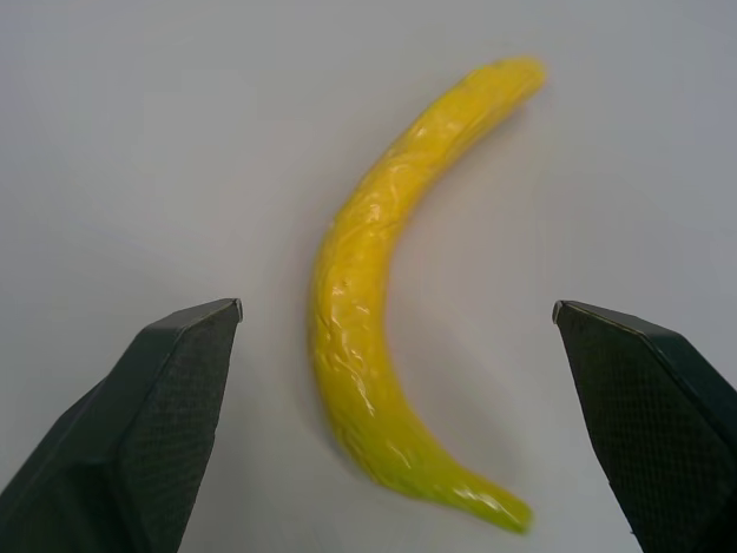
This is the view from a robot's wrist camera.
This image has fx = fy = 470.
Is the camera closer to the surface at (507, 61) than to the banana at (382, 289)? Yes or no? no
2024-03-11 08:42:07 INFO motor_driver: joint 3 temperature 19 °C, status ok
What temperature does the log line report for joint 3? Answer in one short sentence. The log line reports a temperature of 19 °C for joint 3.
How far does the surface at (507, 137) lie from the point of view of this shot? Its depth is about 16.6 cm.
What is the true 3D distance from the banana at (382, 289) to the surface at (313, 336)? Somewhere around 2.2 cm.
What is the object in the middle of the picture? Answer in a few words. a banana, possibly a toy
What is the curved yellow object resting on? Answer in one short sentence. It is resting on a plain, pale grey surface.
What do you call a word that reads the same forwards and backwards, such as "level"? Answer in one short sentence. It is called a palindrome.
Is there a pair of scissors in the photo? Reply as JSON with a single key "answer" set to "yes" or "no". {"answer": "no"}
